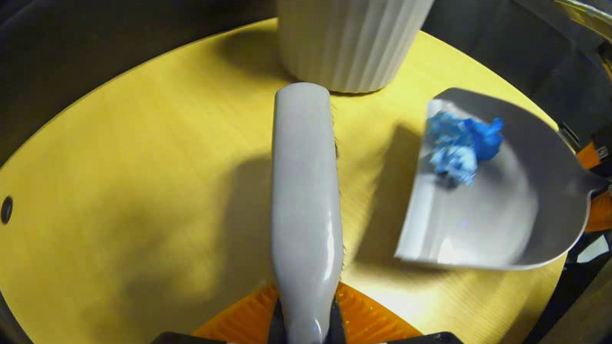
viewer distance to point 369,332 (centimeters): 7.3
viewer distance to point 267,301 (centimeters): 9.9
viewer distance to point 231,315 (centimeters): 8.5
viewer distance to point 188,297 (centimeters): 16.2
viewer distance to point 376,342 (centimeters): 6.7
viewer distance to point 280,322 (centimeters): 8.2
